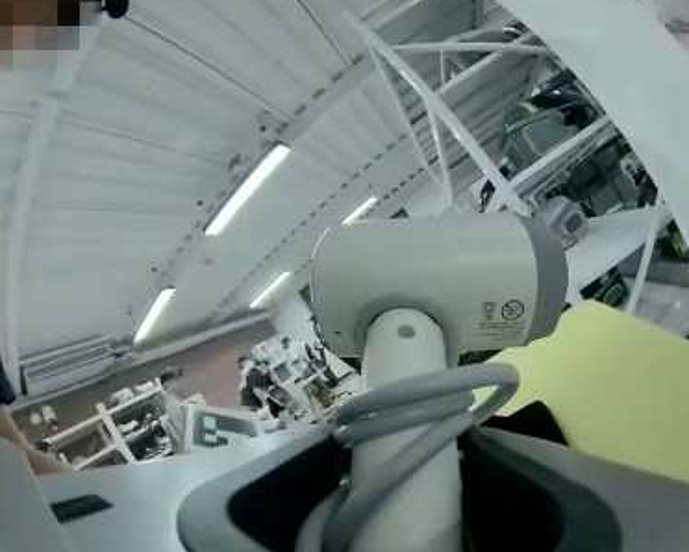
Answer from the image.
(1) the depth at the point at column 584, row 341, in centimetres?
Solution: 39.1 centimetres
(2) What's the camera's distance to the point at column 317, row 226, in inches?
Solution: 197.5 inches
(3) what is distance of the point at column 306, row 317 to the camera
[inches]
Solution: 212.0 inches
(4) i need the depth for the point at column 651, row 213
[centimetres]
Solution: 68.7 centimetres
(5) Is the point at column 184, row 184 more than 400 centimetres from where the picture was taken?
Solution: no
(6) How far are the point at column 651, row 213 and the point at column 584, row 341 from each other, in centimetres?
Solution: 88.1 centimetres
